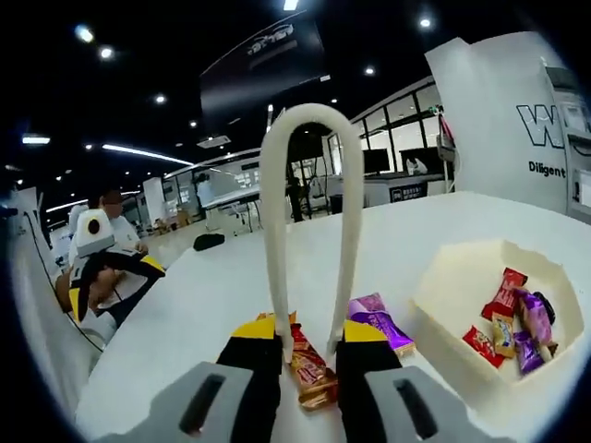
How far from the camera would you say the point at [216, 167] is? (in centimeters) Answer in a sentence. Measured from the camera, the point at [216, 167] is 465.8 cm away.
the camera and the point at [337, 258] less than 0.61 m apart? yes
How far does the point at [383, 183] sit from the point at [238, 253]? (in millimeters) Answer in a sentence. A string stretched from the point at [238, 253] to the point at [383, 183] would measure 1829 mm.
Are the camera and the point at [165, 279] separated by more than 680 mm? no
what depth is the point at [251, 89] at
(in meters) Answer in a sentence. The distance from the camera to the point at [251, 89] is 0.535 m.
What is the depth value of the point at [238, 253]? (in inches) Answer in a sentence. In this image, the depth of the point at [238, 253] is roughly 16.1 in.
